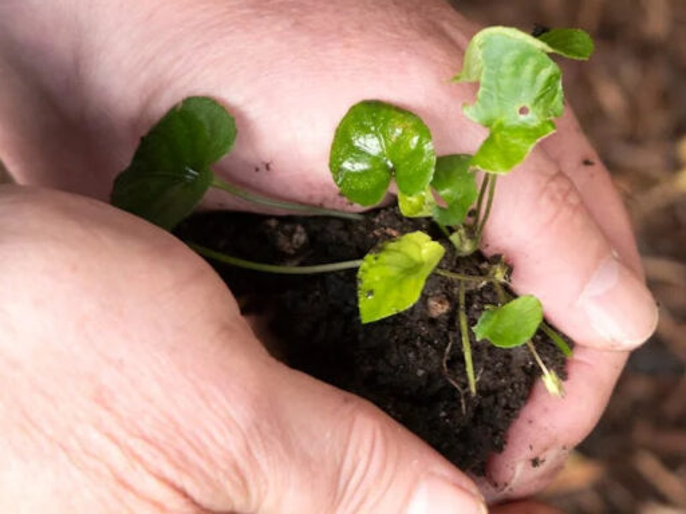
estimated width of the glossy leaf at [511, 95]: 0.023 metres
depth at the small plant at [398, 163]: 0.379 metres
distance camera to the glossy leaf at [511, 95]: 0.364 metres
